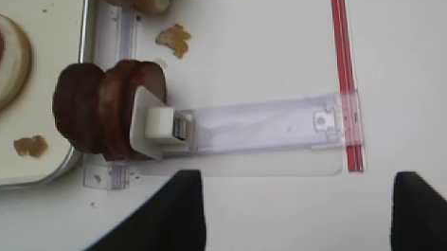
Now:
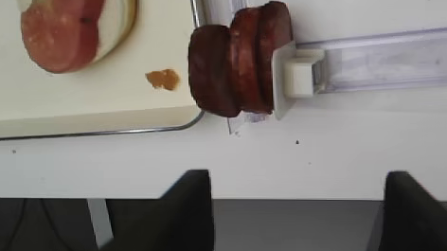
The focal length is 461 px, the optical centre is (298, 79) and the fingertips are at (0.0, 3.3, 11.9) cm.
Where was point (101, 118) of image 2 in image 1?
out of view
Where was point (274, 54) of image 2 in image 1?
[138, 89]
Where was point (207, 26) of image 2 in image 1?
[85, 63]
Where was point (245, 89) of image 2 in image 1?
[106, 115]
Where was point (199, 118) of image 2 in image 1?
[56, 174]
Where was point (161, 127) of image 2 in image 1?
[13, 183]
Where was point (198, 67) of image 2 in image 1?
[65, 86]
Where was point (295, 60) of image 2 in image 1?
[160, 106]
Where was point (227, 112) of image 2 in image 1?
[83, 142]
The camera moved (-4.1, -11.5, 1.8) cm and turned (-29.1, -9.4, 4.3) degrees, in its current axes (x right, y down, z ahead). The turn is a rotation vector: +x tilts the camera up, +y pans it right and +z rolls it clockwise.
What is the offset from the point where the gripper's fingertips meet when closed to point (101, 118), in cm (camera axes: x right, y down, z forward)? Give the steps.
In image 1: out of view, so can't triangulate
Depth by eye ≈ 34.0 cm
Right of the camera = (x - centre x) * depth / focal length = (101 - 298) * 34.0 / 461 = -14.5 cm
Down from the camera = (y - centre y) * depth / focal length = (118 - 79) * 34.0 / 461 = 2.9 cm
From the fingertips = (right, down, depth) - fingertips = (-14.5, 2.9, 34.0) - (0.0, 3.3, 11.9) = (-14.5, -0.4, 22.1) cm
Between the fingers? no
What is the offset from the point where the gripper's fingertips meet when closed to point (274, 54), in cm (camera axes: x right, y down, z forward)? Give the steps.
In image 1: (138, 89)
Lens distortion: small
Corrected for the turn = (138, 89) rotated by (29.1, 9.4, -4.3) degrees = (198, -149)
Parallax in y = -149 - 54 = -203 px
Pixels from centre = -149 - 79 = -228 px
Depth = (focal length * move down - pixels from centre * move ahead) / parallax = (461 * (-11.5) - (-228) * 1.8) / (-203) = (-5301.5 - (-410.4)) / (-203) = -4891.1 / (-203) = 24.1 cm
Right of the camera = (x - centre x) * depth / focal length = (274 - 298) * 24.1 / 461 = -1.3 cm
Down from the camera = (y - centre y) * depth / focal length = (54 - 79) * 24.1 / 461 = -1.3 cm
From the fingertips = (right, down, depth) - fingertips = (-1.3, -1.3, 24.1) - (0.0, 3.3, 11.9) = (-1.3, -4.6, 12.2) cm
Between the fingers? no
